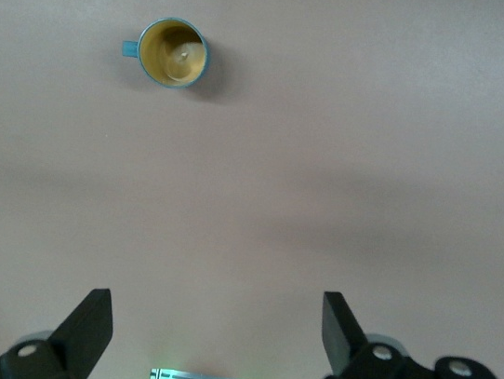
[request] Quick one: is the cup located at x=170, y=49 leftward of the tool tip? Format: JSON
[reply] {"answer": true}
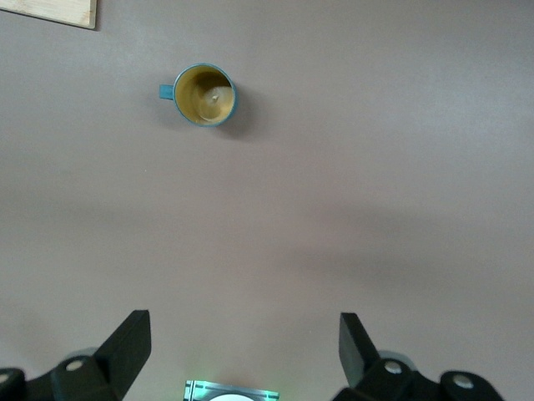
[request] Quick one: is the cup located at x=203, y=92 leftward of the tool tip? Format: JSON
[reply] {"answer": true}
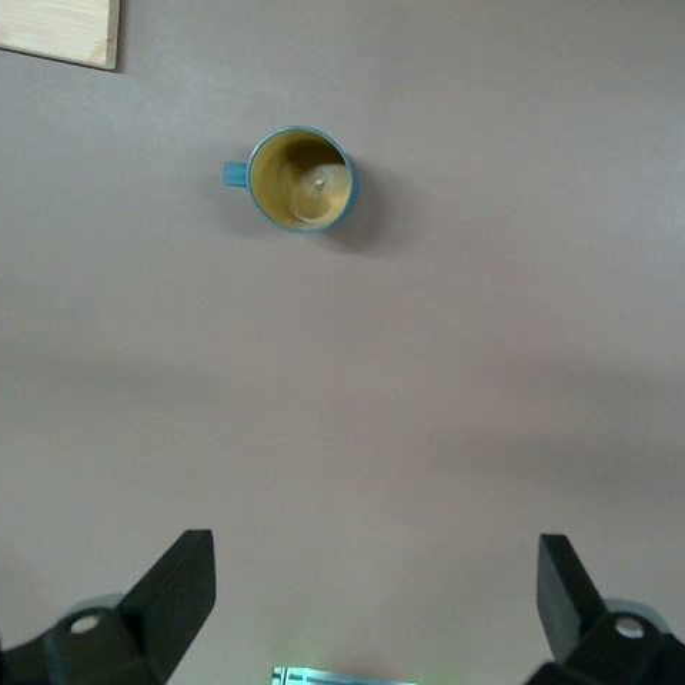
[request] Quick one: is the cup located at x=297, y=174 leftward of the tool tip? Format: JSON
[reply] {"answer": true}
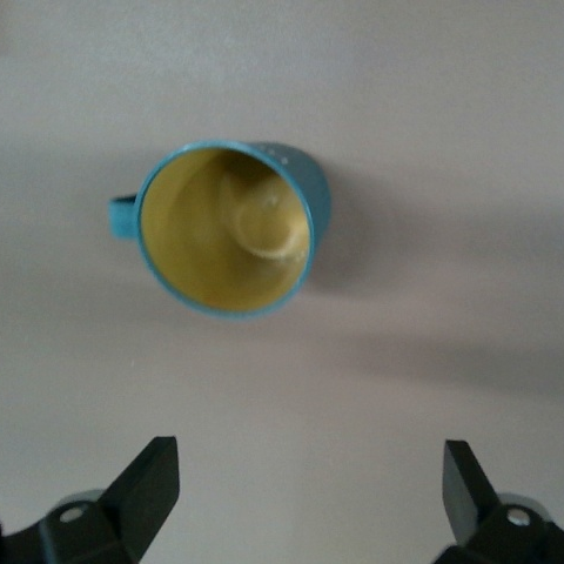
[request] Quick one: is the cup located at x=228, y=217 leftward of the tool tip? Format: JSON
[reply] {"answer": true}
